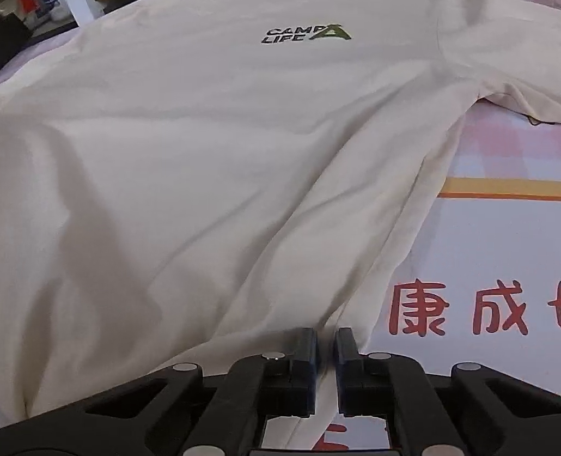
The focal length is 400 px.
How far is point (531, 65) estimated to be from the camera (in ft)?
0.807

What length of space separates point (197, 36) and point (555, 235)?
35.9cm

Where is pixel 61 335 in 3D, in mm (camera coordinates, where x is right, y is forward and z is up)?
(-110, 177, -51)

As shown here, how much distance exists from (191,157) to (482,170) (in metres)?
0.177

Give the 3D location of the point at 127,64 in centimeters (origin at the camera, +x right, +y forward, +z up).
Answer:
(-16.1, 37.9, 16.9)

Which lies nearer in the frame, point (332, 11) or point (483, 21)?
point (483, 21)

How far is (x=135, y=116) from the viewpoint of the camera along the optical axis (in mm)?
306

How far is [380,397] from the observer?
88 millimetres

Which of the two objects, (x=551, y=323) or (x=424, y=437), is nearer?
(x=424, y=437)

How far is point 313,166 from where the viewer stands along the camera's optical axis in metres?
0.231

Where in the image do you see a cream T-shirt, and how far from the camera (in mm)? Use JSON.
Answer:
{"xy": [206, 135], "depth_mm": 269}

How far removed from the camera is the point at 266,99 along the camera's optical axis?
28.4 cm

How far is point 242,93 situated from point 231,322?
0.630 feet

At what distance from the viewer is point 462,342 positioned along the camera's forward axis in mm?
157

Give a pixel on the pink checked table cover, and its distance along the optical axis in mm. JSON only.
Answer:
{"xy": [554, 161], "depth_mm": 199}

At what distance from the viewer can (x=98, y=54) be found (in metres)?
0.419

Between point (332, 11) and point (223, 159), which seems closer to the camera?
point (223, 159)

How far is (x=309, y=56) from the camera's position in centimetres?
30.7

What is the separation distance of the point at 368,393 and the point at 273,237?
0.324ft
